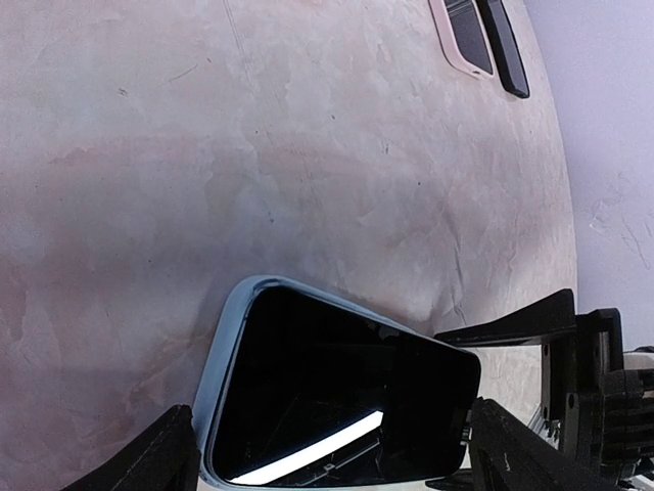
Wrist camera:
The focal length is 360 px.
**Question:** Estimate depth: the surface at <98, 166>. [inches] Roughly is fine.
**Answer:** 4

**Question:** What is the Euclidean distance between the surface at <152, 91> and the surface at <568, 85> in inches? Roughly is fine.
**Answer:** 28

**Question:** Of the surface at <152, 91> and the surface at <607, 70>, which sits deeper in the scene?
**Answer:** surface at <607, 70>

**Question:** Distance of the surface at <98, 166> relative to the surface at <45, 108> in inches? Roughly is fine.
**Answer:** 1

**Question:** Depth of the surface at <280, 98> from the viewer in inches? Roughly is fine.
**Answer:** 5

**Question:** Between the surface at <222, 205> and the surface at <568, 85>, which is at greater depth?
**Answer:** surface at <568, 85>

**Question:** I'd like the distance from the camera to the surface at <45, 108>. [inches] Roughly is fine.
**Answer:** 3

